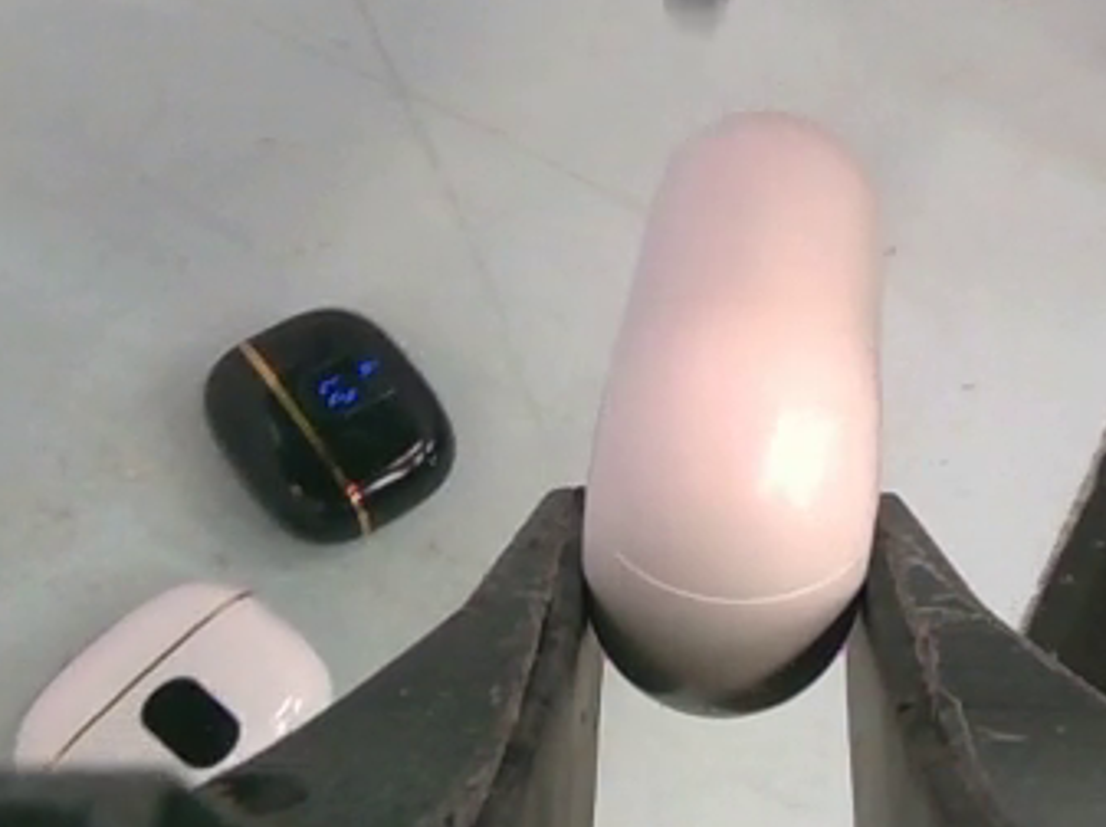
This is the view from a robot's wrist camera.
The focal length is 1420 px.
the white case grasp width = 0.9 in
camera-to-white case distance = 4.8 in
